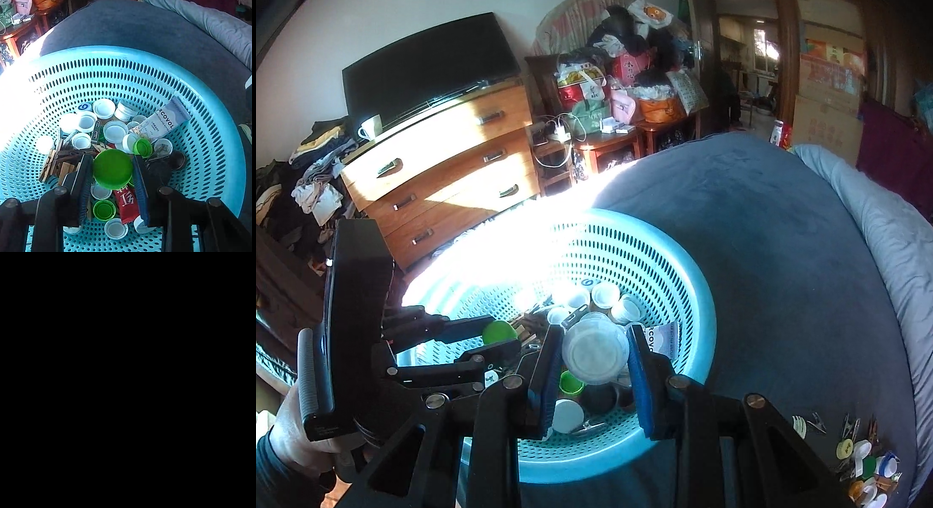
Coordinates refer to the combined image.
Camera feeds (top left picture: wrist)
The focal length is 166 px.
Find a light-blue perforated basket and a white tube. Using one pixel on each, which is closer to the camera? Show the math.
Light-blue perforated basket: at (214, 125), depth ≈ 19.5 cm
White tube: at (163, 123), depth ≈ 25.5 cm
Depths: 19.5 < 25.5
Closer to the camera: light-blue perforated basket
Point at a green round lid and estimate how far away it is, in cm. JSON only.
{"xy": [113, 171], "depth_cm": 11.1}
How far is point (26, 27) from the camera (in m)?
1.01
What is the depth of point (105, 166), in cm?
11.4
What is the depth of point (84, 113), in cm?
29.8
